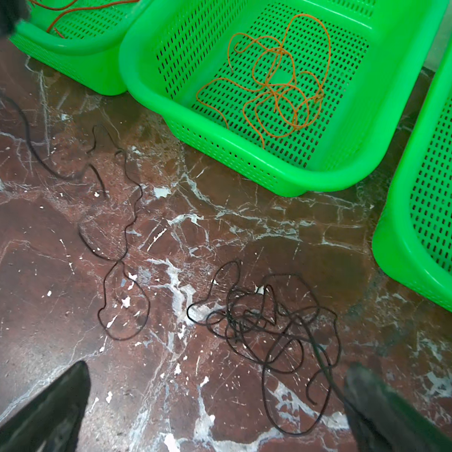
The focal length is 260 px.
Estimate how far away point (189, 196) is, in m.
0.31
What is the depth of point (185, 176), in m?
0.32
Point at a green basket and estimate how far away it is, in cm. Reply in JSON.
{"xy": [174, 46], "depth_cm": 29.7}
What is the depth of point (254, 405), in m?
0.24
